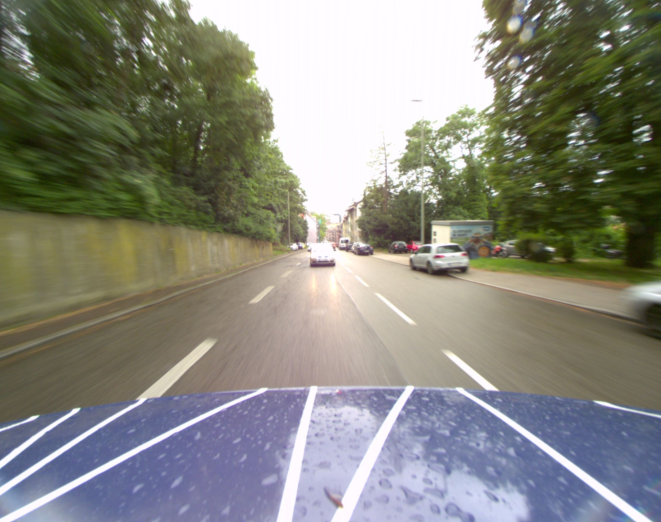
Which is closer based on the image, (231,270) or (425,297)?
(425,297)

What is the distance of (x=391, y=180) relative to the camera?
4783 cm

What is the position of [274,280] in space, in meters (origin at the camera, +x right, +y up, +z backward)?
(-2.65, -0.90, -13.03)

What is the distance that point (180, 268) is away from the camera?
11.7 meters

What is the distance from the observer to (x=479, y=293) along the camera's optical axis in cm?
992

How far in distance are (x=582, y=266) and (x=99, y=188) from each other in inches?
964

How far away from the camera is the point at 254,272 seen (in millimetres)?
17329

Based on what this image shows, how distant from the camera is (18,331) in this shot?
535cm

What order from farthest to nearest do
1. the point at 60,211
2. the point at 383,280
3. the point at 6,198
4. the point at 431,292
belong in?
the point at 383,280 → the point at 431,292 → the point at 60,211 → the point at 6,198

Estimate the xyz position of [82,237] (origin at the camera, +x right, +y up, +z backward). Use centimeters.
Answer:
(-635, 59, -688)

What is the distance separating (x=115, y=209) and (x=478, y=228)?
20.7m

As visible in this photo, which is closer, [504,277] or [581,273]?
[504,277]

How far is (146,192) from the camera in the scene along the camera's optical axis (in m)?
8.49

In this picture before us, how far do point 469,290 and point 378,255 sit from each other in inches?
938

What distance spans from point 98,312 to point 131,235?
2.77m

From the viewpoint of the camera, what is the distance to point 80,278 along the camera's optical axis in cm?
680

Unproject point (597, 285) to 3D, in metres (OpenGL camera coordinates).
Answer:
(10.46, -0.92, -11.94)

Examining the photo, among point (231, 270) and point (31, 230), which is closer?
point (31, 230)

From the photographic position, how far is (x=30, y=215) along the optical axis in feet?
18.4

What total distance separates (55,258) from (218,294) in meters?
4.63

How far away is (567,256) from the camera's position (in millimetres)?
18824

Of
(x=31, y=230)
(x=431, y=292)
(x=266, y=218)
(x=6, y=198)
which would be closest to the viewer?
(x=6, y=198)

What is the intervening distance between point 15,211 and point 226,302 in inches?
198
